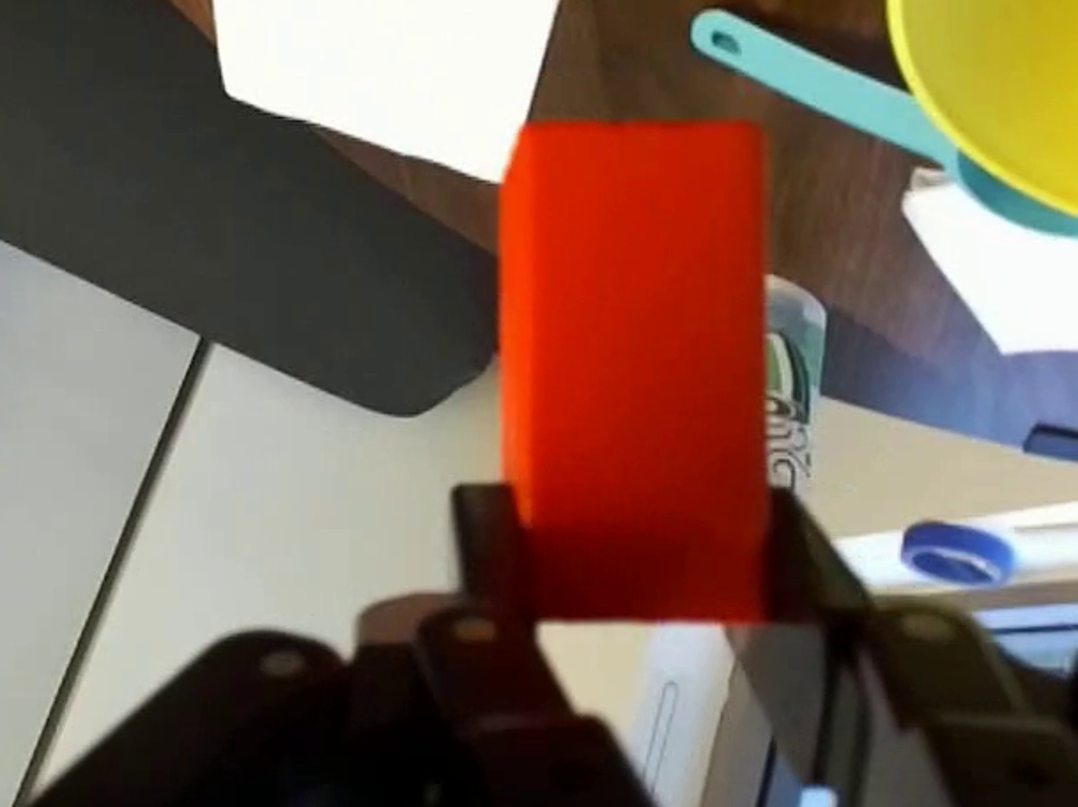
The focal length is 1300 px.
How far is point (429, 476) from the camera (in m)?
1.805
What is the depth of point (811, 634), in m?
0.137
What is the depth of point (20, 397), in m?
1.644
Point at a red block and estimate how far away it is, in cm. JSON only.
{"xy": [632, 197], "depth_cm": 15.7}
